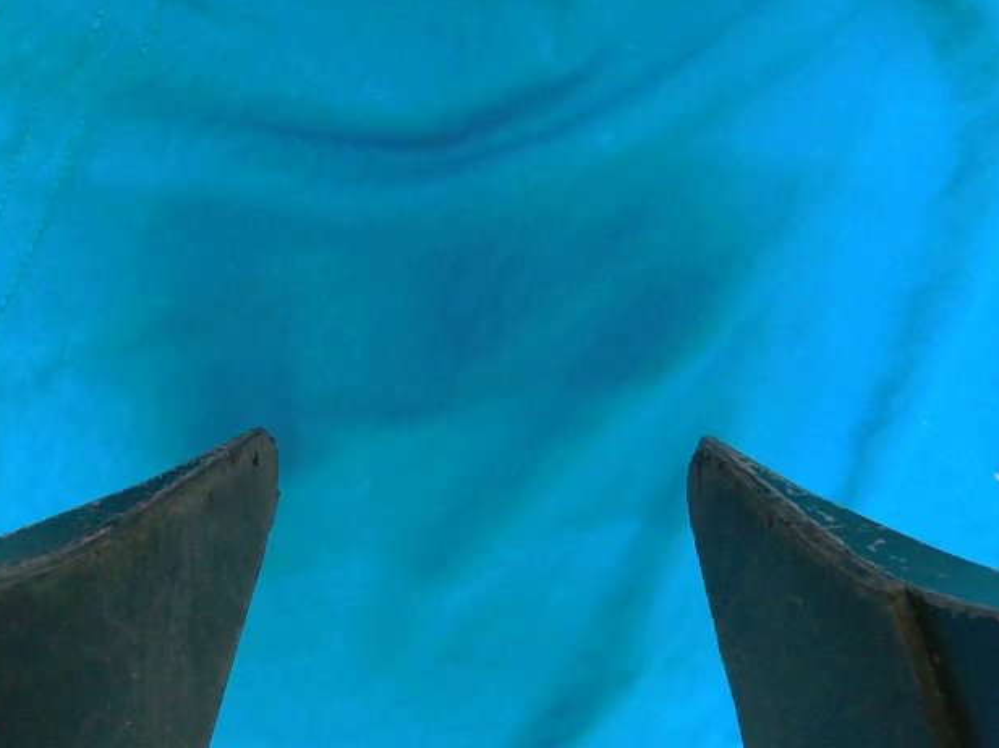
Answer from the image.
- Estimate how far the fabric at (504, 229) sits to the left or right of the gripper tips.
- right by 0.5 centimeters
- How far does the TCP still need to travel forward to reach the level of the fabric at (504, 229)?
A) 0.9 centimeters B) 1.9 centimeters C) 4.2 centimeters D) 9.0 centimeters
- C
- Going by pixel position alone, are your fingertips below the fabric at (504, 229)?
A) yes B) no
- A
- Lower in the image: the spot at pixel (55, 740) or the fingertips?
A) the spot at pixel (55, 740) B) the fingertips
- A
